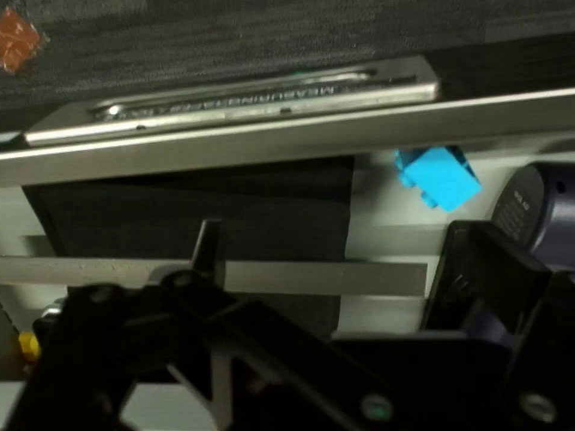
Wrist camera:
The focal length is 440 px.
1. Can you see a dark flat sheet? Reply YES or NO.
YES
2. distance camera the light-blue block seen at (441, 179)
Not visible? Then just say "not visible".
225 mm
